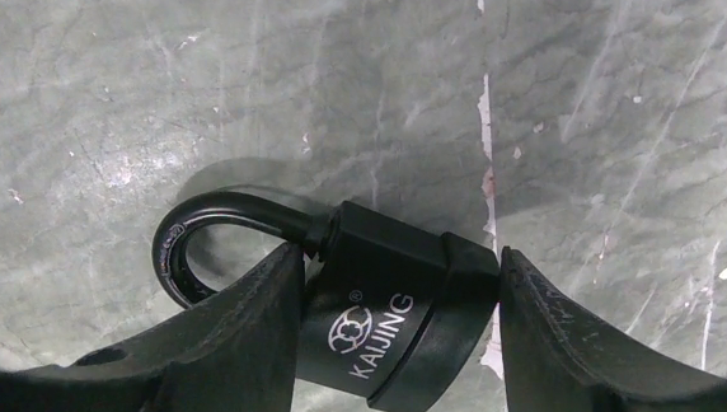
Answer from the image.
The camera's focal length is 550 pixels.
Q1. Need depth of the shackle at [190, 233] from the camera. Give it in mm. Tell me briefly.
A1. Estimated at 154 mm.

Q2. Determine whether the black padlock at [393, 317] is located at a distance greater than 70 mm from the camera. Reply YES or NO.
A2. YES

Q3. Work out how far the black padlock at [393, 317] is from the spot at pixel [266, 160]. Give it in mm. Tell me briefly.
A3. ~54 mm

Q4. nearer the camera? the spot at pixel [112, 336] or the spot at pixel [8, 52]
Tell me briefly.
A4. The nearer one is the spot at pixel [8, 52].

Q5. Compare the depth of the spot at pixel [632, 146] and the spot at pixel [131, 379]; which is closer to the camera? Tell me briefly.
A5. The spot at pixel [131, 379] is closest.

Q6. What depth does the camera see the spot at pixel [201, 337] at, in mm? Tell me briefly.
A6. Close to 88 mm.

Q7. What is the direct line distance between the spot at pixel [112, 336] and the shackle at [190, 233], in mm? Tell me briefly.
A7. I get 52 mm.

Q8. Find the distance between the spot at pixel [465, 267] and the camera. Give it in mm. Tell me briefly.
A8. The camera is 144 mm from the spot at pixel [465, 267].

